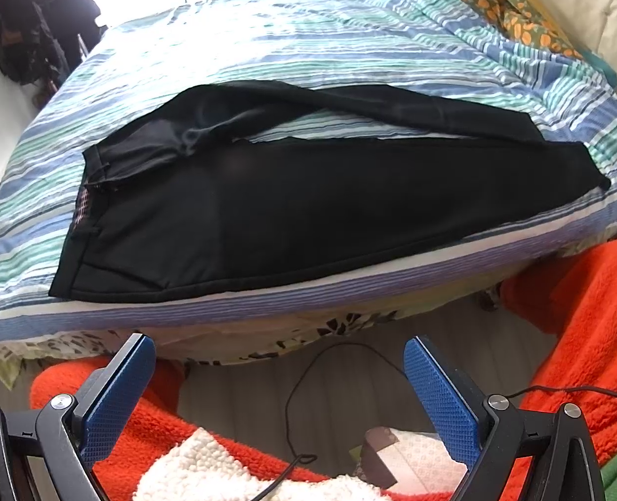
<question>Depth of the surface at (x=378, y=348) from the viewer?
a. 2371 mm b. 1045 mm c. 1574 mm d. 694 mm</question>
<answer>d</answer>
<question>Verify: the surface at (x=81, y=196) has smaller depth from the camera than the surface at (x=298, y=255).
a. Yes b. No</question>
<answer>b</answer>
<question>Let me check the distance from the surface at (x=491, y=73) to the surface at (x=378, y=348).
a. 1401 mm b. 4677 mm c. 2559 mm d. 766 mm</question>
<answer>d</answer>
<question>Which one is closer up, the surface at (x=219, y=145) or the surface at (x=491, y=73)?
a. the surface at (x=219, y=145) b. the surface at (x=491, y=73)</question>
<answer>a</answer>
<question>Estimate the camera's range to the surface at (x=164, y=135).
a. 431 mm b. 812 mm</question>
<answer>a</answer>
